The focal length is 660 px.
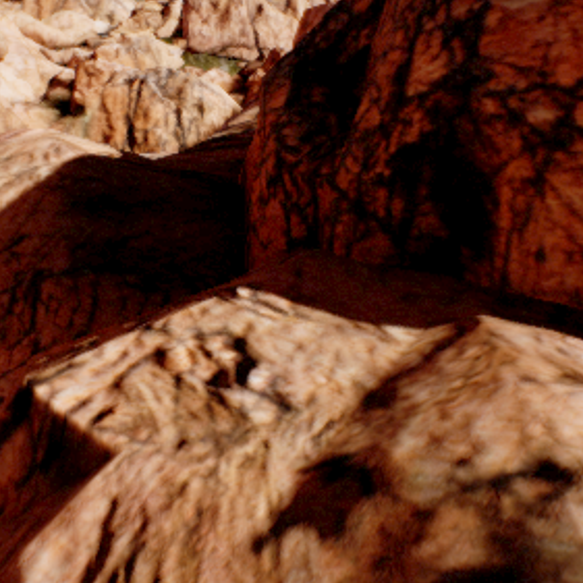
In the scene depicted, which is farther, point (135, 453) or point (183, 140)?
point (183, 140)

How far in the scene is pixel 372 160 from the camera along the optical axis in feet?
32.9

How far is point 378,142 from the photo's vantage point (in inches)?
391

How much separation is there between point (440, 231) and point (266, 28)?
53.0 metres

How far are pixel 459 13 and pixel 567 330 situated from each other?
448 centimetres

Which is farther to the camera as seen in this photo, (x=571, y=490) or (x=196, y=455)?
(x=196, y=455)

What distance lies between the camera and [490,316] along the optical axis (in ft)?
26.2

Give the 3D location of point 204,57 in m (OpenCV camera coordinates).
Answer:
(-7.59, -20.53, 54.87)

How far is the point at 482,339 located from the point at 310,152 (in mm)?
6184

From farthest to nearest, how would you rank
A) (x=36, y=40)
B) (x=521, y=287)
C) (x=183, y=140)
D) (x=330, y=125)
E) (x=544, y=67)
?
(x=36, y=40)
(x=183, y=140)
(x=330, y=125)
(x=521, y=287)
(x=544, y=67)

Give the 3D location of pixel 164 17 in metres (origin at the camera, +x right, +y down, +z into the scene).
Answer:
(-11.58, -25.17, 56.61)

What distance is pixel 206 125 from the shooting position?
45.1 meters

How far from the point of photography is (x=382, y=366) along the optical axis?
7565 mm

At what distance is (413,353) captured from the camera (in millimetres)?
7678

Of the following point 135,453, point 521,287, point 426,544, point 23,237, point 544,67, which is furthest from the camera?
point 23,237

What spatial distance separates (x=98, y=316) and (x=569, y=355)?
8650 millimetres

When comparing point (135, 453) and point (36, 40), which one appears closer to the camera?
point (135, 453)

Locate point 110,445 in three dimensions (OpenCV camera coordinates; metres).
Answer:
(-1.68, 1.34, 6.29)

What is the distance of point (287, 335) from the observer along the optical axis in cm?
817

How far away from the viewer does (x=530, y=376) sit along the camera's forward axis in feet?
21.0

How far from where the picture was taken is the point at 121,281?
13659 millimetres

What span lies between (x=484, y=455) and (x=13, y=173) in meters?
14.3

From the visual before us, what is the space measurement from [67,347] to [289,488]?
433 cm
